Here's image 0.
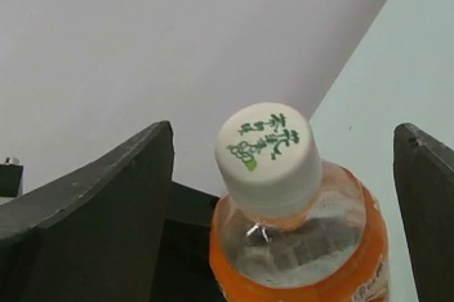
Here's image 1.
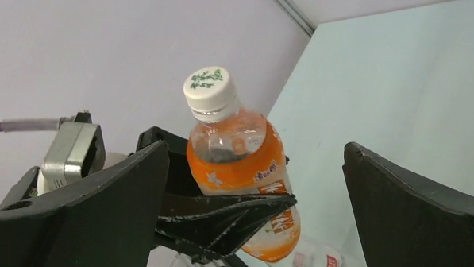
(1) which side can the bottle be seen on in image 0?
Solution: Right.
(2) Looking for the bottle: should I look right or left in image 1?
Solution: Right.
